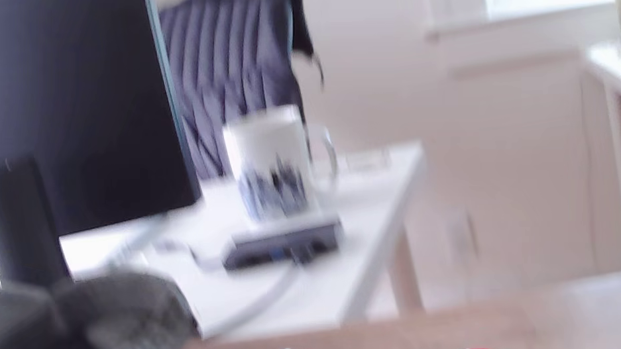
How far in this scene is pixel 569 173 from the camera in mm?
2085

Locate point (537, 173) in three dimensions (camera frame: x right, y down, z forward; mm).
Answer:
(593, -4, 2096)

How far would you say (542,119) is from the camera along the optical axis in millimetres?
2062

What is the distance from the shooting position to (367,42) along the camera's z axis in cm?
207.6

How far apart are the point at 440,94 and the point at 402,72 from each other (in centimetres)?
11.2

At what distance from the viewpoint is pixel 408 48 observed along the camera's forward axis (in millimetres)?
2066

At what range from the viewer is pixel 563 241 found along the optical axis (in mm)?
2125

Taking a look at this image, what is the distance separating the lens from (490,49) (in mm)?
2037

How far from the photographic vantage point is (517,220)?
6.986 feet

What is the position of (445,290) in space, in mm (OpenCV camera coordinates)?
(364, 316, 2196)

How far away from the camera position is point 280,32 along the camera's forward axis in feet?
4.003

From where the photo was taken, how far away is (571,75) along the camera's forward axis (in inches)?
79.67

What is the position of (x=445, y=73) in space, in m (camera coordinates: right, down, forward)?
(0.343, -0.262, 2.069)
